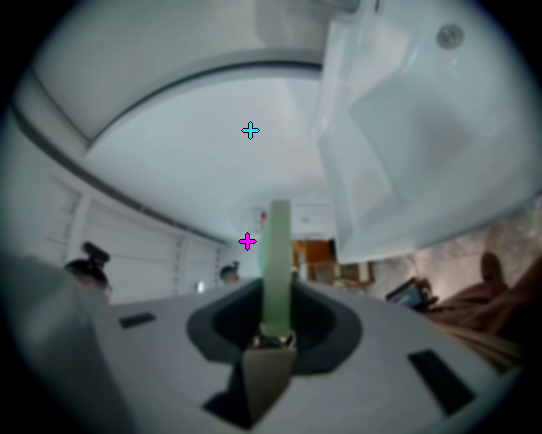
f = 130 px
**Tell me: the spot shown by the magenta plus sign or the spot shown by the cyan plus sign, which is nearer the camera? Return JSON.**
{"result": "spot shown by the cyan plus sign"}

